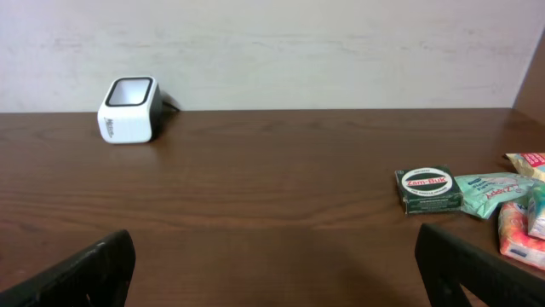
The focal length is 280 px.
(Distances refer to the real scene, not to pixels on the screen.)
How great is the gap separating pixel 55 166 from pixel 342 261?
458 mm

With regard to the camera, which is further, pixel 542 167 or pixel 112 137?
pixel 112 137

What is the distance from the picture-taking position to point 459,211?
0.341 meters

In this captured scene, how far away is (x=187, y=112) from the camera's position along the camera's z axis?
61.4cm

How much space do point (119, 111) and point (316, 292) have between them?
16.53 inches

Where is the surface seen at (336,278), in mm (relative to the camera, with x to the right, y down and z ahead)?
(65, 122, 266)

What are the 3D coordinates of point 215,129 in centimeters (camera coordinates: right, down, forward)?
(-10.7, -4.5, 54.5)

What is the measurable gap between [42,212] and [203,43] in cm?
39.1

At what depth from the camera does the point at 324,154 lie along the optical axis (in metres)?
0.459

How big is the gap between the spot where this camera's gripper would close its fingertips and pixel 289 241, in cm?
22.2

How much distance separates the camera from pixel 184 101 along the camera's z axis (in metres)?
0.613

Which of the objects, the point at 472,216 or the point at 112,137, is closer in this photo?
the point at 472,216

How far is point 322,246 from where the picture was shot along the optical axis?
300 millimetres

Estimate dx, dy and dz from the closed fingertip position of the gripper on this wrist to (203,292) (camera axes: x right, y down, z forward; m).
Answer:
(-0.062, 0.096, 0.162)

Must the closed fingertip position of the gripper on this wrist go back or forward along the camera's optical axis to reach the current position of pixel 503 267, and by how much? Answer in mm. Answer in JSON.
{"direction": "back", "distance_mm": 30}

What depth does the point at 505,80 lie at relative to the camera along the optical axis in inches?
23.45

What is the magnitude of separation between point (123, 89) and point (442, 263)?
56.1 cm

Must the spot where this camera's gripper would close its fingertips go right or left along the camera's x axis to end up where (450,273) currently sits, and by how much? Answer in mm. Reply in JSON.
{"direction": "right", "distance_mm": 52}

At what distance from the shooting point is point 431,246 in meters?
0.087

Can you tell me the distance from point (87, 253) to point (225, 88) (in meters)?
0.551

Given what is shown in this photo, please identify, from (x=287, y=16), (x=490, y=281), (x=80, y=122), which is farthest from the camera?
(x=80, y=122)

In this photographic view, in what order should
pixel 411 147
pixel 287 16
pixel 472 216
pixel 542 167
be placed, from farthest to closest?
pixel 287 16
pixel 411 147
pixel 542 167
pixel 472 216

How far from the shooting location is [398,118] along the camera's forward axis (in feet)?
1.896

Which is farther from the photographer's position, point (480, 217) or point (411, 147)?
point (411, 147)

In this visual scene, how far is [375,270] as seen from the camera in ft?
0.896

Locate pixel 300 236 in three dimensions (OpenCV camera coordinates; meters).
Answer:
(0.034, 0.095, 0.312)

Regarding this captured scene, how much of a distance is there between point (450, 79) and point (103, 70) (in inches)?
29.24
